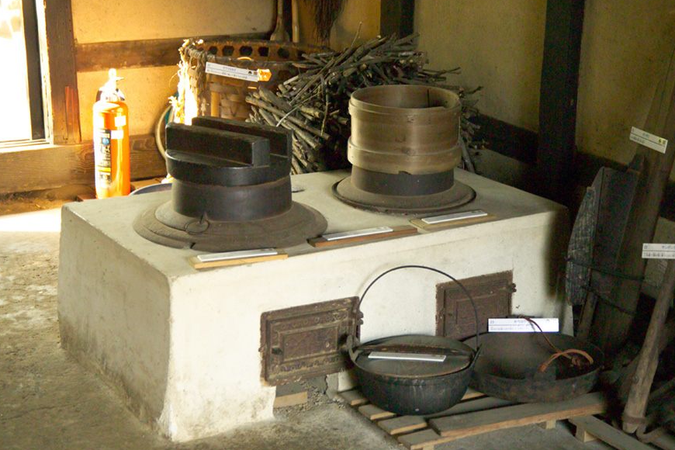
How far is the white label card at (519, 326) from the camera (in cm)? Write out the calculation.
Edge pixels: (487, 325), (559, 325)
True size ≈ 32.0 cm
Size in pixels = 559 - 487 = 72 px
Focal length ≈ 1030 px
Depth = focal length × true size / size in pixels = 1030 × 32.0 / 72 = 457.8 cm
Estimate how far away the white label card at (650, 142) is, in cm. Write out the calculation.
Edge pixels: (629, 133), (667, 147)
True size ≈ 16.7 cm
Size in pixels = √((667 - 629)² + (147 - 133)²) = 40 px
Depth = focal length × true size / size in pixels = 1030 × 16.7 / 40 = 430.0 cm
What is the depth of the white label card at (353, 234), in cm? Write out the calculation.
Edge pixels: (323, 238), (392, 228)
True size ≈ 29.1 cm
Size in pixels = √((392 - 323)² + (238 - 228)²) = 70 px
Depth = focal length × true size / size in pixels = 1030 × 29.1 / 70 = 428.2 cm
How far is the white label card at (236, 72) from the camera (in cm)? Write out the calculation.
Edge pixels: (205, 67), (261, 76)
True size ≈ 32.1 cm
Size in pixels = √((261 - 205)² + (76 - 67)²) = 57 px
Depth = focal length × true size / size in pixels = 1030 × 32.1 / 57 = 580.1 cm
